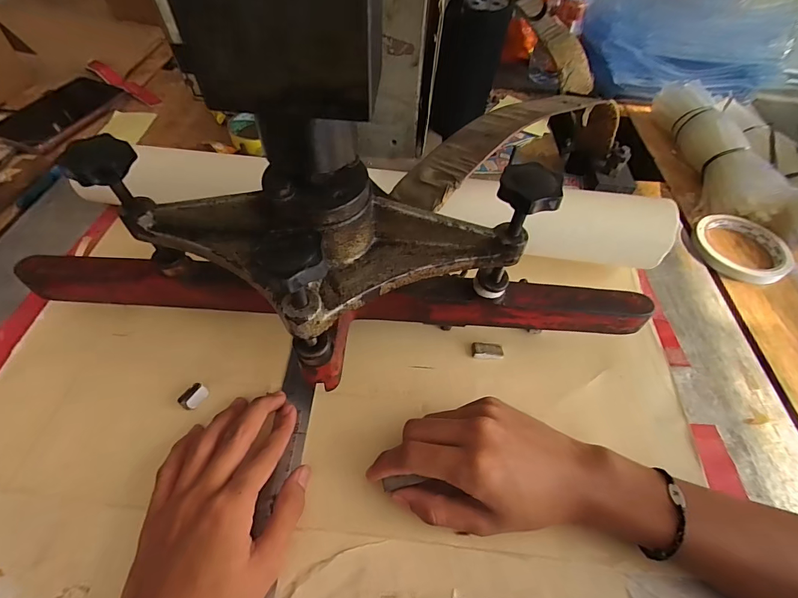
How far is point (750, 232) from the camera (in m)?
0.413
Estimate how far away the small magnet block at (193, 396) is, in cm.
29.4
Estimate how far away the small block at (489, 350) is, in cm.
33.2
